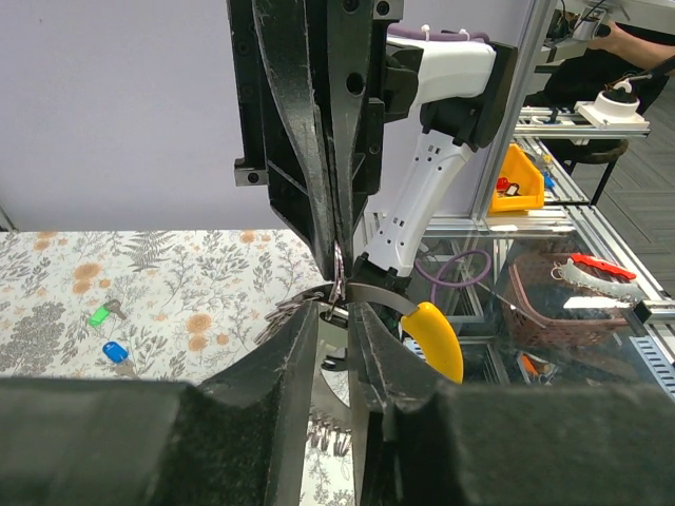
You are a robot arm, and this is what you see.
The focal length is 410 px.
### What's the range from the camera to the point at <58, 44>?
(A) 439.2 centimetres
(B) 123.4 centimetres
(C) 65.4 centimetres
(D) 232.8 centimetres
(C) 65.4 centimetres

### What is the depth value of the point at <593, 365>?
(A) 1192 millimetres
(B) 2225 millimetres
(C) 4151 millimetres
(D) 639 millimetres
(D) 639 millimetres

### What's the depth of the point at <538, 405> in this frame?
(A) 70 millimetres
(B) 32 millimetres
(B) 32 millimetres

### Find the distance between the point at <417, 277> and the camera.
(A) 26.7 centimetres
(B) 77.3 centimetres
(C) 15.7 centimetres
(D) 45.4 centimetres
(B) 77.3 centimetres

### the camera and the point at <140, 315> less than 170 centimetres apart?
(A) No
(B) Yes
(B) Yes

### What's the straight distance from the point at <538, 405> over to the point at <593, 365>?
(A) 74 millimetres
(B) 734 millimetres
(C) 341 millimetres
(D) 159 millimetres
(B) 734 millimetres

